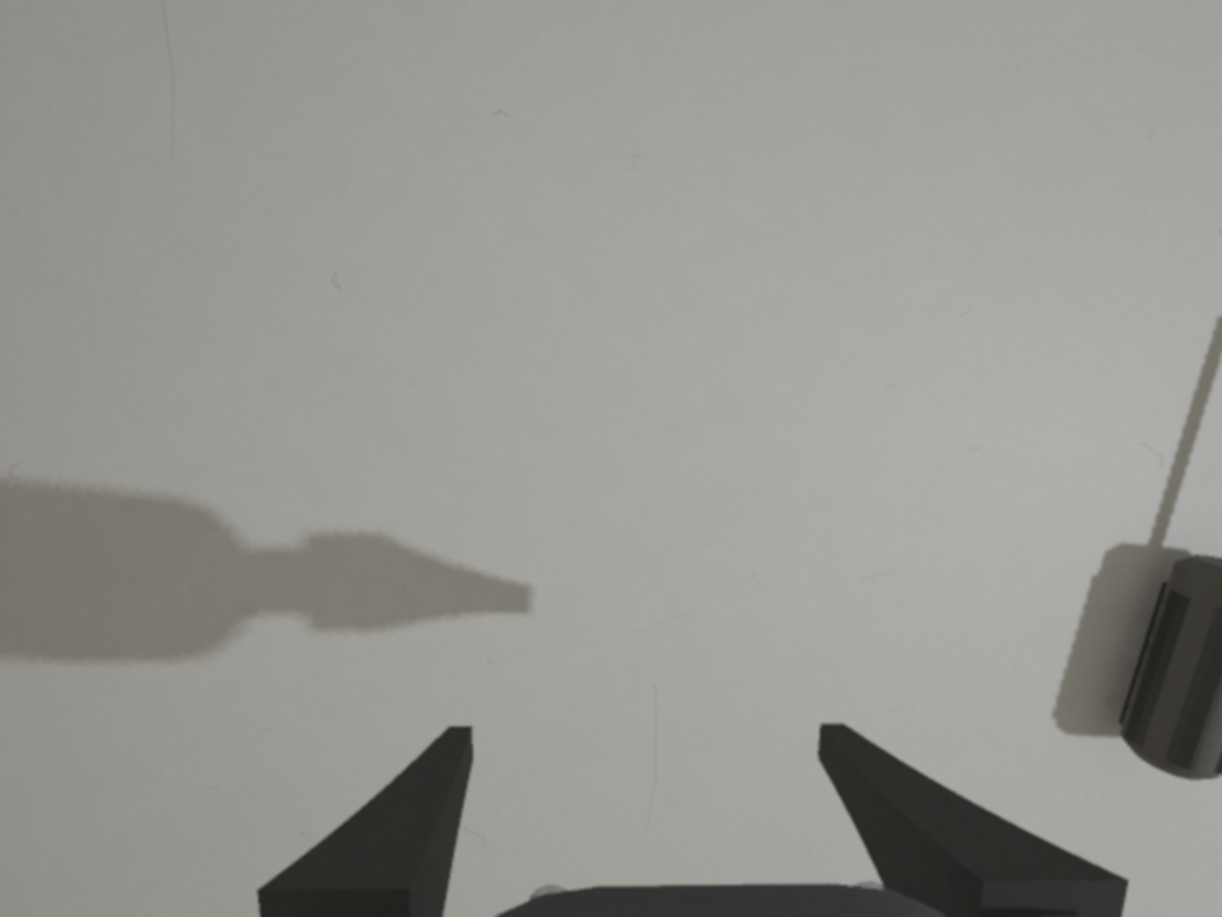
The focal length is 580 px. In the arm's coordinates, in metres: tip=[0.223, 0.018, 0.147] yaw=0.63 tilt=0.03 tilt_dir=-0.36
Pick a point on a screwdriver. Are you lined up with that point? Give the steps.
Screwdriver: pixel (1213, 631)
Spot straight below the gripper: (619, 614)
Error right in the image: about 0.155 m
Error up in the image: about 0.003 m
Image right, in the arm's axes = (cos(yaw), sin(yaw)) = (cos(0.63), sin(0.63)) = (0.808, 0.589)
Image up, in the arm's axes = (-sin(yaw), cos(yaw)) = (-0.589, 0.808)
Move = error right * image right + error up * image up = 0.155 * (0.808, 0.589) + 0.003 * (-0.589, 0.808) = (0.123, 0.094) m
New position = tip + move = (0.223, 0.018) + (0.123, 0.094) = (0.346, 0.112) m
Distance to move = sqrt(0.123^2 + 0.094^2) = 0.155 m
Lined up (within 0.02 m)? 0.155 >= 0.02, so no
